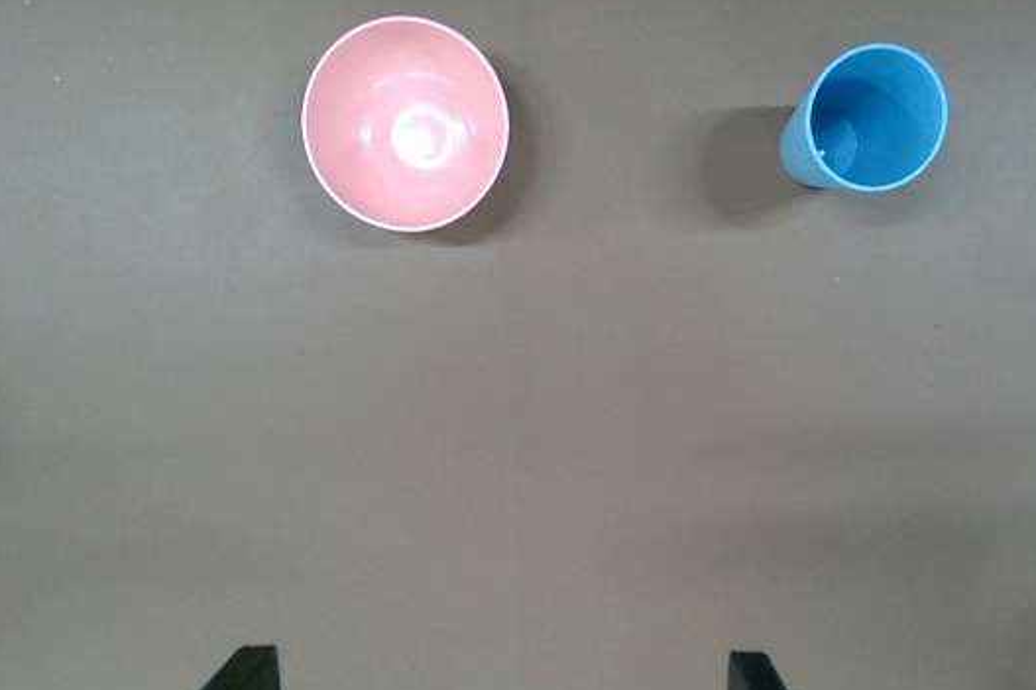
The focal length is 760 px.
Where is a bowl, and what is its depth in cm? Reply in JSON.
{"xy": [405, 107], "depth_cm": 53.3}
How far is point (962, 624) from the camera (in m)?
0.59
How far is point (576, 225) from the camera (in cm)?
55.2
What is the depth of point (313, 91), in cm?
49.4
